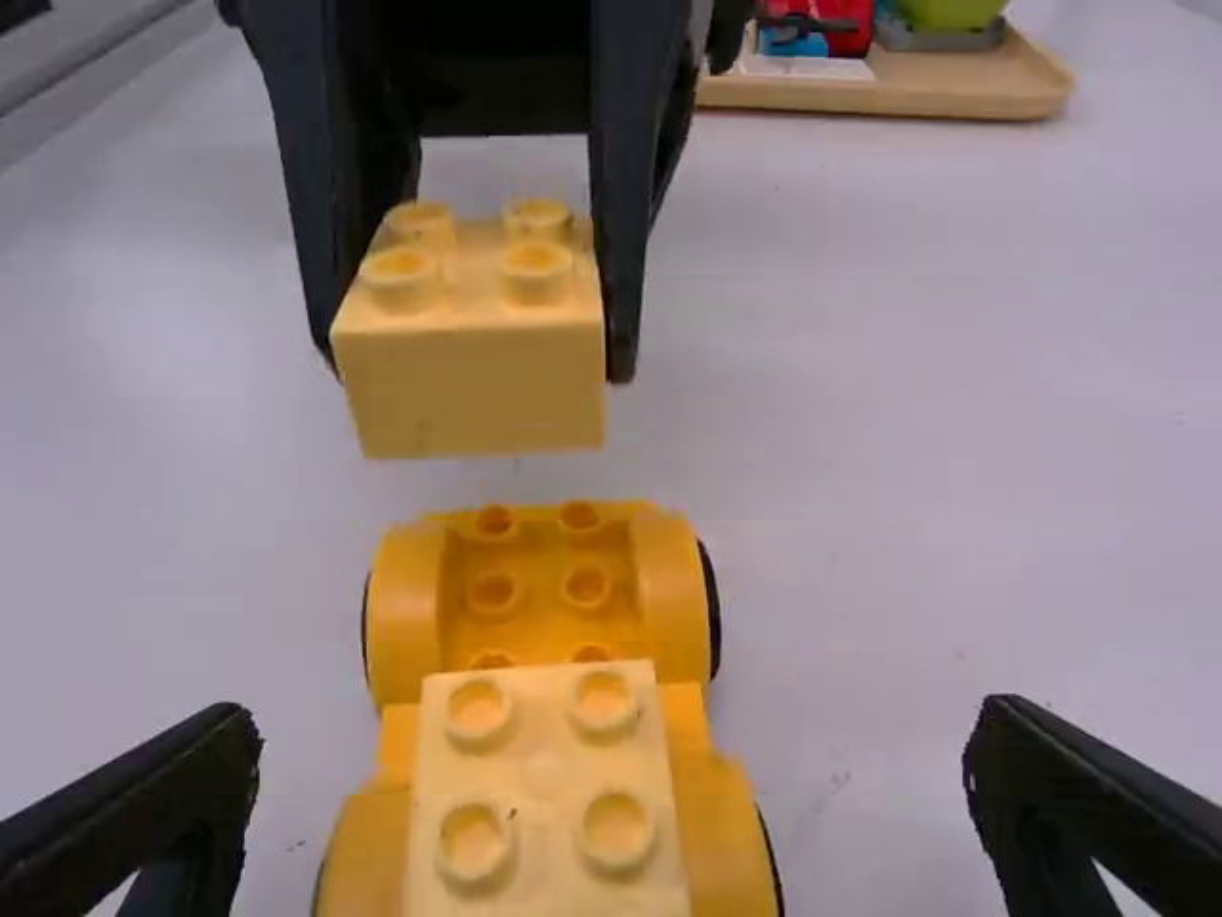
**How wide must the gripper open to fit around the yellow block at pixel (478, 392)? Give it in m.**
about 0.031 metres

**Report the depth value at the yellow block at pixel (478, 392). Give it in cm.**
about 9.1 centimetres

